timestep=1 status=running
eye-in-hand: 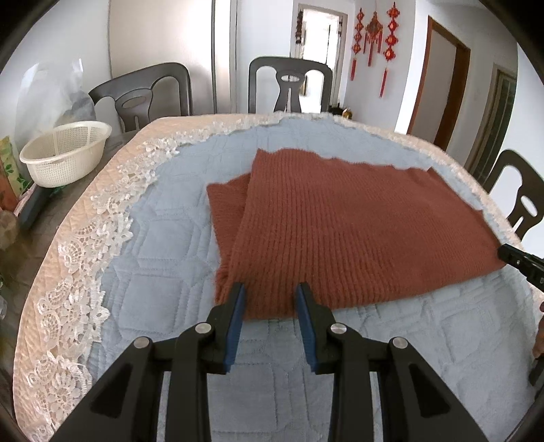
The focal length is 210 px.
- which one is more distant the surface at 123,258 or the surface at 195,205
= surface at 195,205
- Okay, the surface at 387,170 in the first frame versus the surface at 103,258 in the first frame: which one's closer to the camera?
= surface at 103,258 in the first frame
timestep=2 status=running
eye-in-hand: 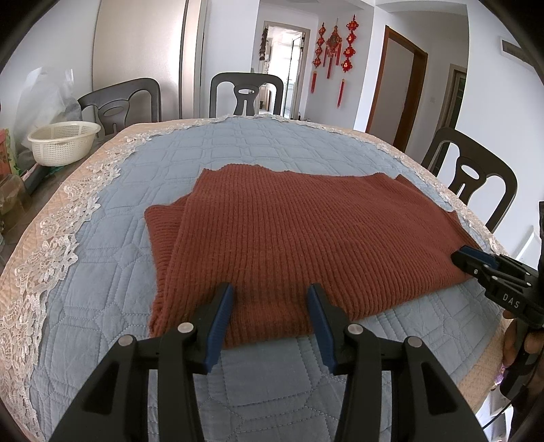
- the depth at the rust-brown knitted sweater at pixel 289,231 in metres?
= 0.152
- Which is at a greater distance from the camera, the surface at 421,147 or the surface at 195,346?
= surface at 421,147
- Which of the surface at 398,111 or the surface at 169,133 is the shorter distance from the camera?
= surface at 169,133
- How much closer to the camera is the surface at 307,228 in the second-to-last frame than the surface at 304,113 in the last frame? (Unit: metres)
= 3.037
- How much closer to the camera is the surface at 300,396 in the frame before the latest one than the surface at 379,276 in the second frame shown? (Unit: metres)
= 0.034
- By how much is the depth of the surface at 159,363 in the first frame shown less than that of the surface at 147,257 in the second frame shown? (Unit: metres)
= 0.082
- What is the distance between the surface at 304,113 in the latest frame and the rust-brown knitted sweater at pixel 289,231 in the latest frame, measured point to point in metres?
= 3.743
